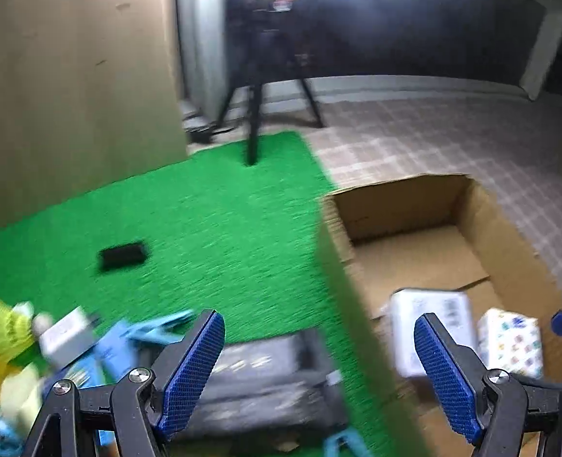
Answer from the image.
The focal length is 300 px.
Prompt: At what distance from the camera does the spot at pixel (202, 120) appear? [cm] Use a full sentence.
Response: The spot at pixel (202, 120) is at a depth of 41.5 centimeters.

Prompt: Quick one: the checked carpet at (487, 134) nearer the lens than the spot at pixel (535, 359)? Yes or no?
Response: no

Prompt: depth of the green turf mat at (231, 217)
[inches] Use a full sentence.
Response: The green turf mat at (231, 217) lies at roughly 11.5 inches from the camera.

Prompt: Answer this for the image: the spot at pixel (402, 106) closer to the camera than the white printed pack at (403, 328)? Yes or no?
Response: no

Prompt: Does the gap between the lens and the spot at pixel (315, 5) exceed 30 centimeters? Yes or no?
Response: yes

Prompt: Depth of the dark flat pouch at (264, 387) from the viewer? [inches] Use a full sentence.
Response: The dark flat pouch at (264, 387) appears at a camera distance of 6.8 inches.

